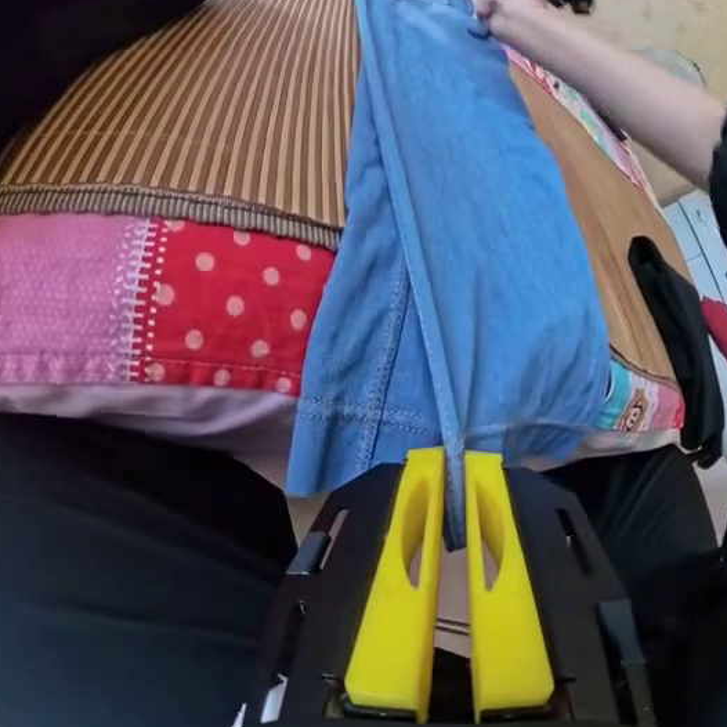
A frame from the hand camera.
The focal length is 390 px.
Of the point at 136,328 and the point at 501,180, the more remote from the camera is the point at 501,180.
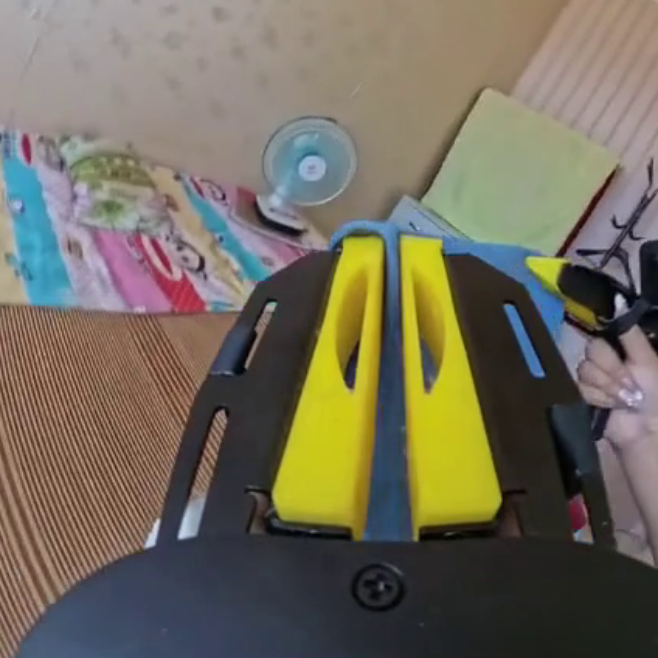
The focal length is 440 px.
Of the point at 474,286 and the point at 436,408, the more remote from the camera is the point at 474,286.
